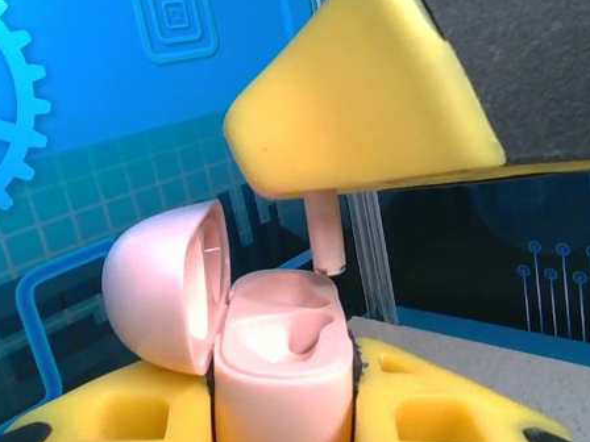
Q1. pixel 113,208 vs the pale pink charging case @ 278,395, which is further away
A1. pixel 113,208

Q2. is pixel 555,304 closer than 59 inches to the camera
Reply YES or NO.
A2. YES

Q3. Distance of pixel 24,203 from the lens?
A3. around 515 millimetres

